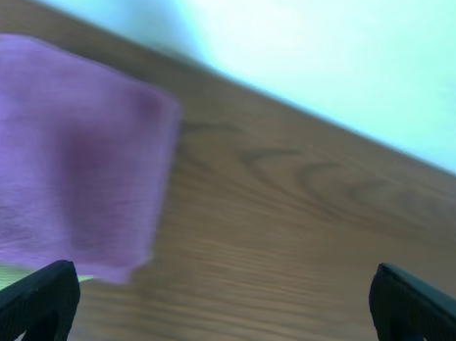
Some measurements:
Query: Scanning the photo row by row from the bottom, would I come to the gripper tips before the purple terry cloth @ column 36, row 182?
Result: yes
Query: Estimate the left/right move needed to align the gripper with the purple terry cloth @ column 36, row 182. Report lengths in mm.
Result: left by 113 mm
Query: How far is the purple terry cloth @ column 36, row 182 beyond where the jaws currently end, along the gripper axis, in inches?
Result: 3.9 in
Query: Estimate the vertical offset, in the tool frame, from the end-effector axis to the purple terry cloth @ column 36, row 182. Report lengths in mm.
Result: down by 23 mm
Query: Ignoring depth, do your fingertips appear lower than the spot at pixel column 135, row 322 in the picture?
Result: no
